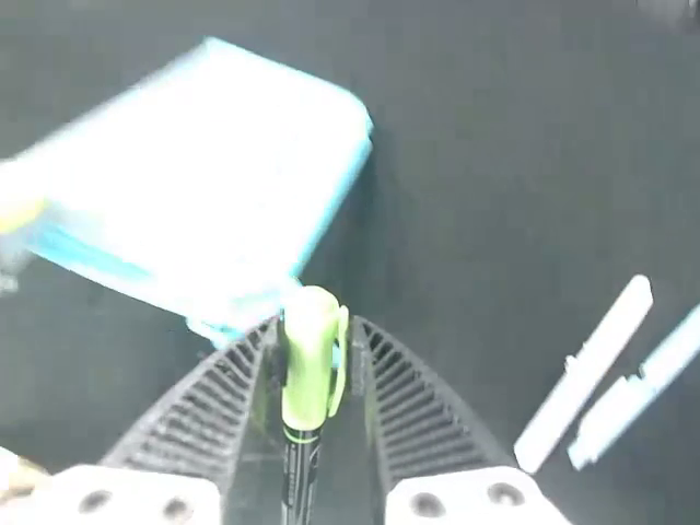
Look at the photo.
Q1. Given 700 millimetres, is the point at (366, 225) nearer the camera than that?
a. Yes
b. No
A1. a. Yes

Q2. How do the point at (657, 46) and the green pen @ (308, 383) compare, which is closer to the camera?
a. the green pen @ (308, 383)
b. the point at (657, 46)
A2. a. the green pen @ (308, 383)

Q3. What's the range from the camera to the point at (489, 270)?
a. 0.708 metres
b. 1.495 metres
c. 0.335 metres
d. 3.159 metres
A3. c. 0.335 metres

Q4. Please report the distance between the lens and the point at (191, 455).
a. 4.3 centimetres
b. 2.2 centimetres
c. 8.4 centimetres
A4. c. 8.4 centimetres

